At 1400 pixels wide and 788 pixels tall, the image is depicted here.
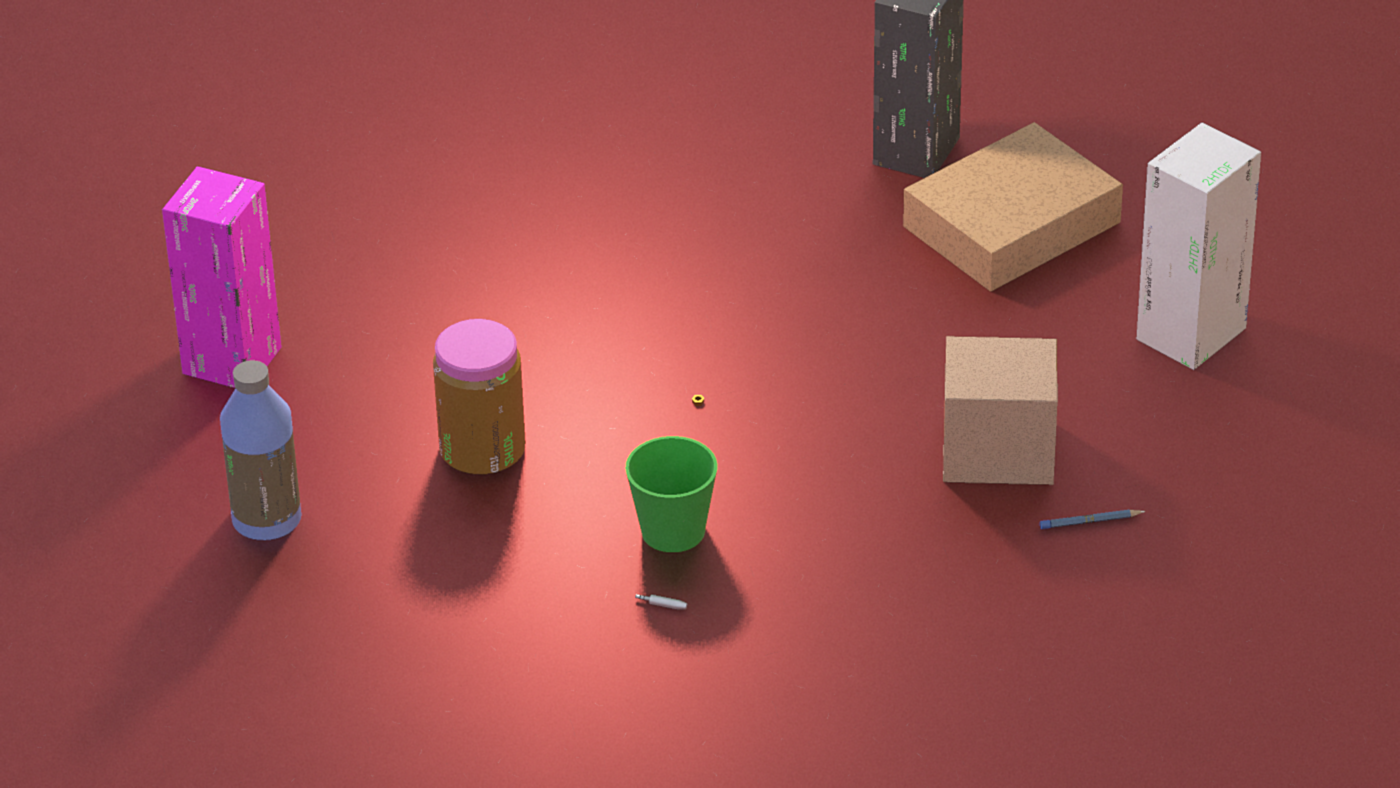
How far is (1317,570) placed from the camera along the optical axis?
12.326 ft

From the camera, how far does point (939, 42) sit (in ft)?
13.407

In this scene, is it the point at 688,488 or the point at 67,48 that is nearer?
the point at 688,488

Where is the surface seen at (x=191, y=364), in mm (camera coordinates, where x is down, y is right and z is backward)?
(-27, -467, -3968)

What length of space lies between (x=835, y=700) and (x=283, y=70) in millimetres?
1048

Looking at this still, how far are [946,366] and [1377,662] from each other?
0.463 meters

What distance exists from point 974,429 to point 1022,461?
0.186ft

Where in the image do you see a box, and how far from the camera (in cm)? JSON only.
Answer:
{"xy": [1197, 245], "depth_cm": 387.1}

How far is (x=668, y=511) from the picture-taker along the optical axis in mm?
3745

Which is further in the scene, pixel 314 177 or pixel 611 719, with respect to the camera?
pixel 314 177

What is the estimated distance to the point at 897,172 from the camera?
4192 mm

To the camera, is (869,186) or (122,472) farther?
(869,186)

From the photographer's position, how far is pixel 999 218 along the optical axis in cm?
406.0

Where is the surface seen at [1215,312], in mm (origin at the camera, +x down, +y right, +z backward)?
(-74, 470, -3943)

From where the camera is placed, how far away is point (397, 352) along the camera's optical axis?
400.0 centimetres

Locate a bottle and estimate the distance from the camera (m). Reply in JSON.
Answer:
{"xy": [259, 456], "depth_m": 3.745}

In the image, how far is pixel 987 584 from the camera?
147.66 inches

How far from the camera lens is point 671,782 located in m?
3.576

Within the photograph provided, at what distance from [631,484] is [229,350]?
0.431 m
